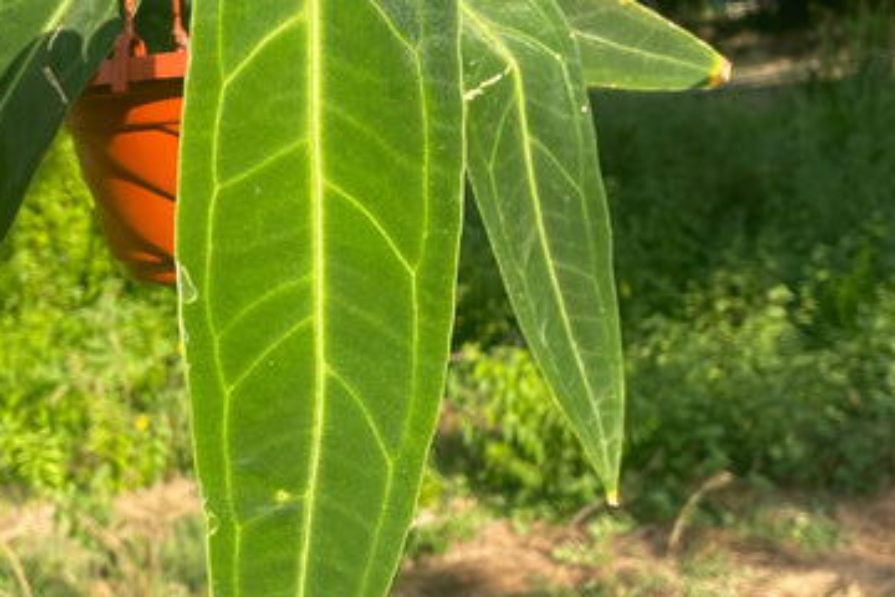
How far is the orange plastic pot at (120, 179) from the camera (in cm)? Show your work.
Edges: (140, 41), (129, 274)
Real size ~ 12.4 cm
Apparent size = sqrt((140 - 129)**2 + (274 - 41)**2) = 233 px
Focal length ~ 1420 px
Distance from the camera = focal length * real size / apparent size = 1420 * 12.4 / 233 = 75.6 cm
